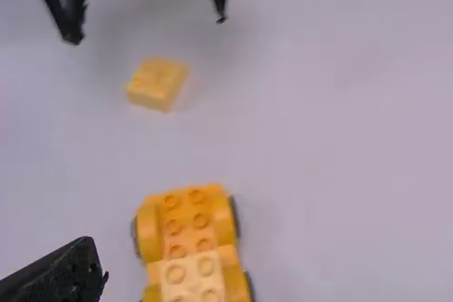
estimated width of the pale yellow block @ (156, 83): 3.5 cm
